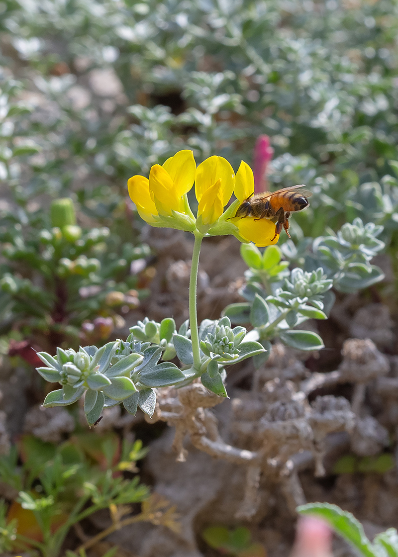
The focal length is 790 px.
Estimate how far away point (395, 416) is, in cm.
18.2
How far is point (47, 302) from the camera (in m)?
0.189
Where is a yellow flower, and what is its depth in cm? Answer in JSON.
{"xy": [249, 223], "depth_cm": 12.9}
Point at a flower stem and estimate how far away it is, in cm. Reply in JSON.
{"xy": [194, 300], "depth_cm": 12.6}
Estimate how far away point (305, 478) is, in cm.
18.3
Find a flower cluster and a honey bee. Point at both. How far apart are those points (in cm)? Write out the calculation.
Flower cluster: pixel (208, 194), depth: about 12.3 cm
Honey bee: pixel (275, 206), depth: about 13.6 cm
Offset across the image: about 1.2 cm
Depth offset = 13.6 - 12.3 = 1.3 cm
Distance = sqrt(offset across the image^2 + depth offset^2) = sqrt(1.2^2 + 1.3^2) = 1.8 cm
